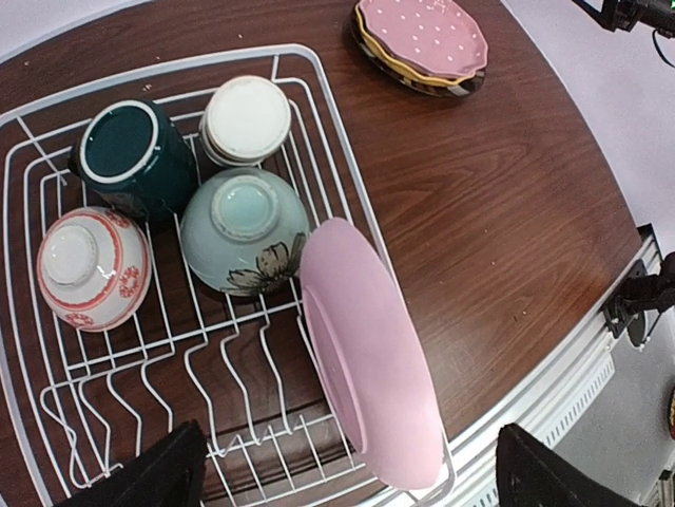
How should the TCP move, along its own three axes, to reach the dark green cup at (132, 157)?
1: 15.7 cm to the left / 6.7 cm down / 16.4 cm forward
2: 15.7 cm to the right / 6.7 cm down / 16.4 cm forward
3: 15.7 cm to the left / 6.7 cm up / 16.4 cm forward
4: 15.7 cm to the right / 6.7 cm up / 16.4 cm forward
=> 3
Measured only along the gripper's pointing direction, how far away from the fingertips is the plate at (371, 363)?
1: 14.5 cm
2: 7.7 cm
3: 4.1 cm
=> 2
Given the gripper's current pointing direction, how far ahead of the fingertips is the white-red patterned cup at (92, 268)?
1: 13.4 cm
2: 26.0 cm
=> 1
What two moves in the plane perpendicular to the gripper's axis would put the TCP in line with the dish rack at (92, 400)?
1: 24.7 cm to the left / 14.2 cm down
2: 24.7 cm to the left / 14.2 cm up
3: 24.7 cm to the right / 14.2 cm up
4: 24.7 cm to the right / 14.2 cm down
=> 1
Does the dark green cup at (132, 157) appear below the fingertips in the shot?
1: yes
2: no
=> 2
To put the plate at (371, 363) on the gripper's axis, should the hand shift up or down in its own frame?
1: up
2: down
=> 2
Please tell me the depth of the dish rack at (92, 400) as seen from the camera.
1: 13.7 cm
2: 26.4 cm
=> 2
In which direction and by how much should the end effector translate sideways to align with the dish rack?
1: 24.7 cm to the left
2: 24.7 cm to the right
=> 1
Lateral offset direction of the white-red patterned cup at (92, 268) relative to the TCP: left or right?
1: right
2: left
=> 2
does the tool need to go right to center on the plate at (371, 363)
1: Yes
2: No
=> 1
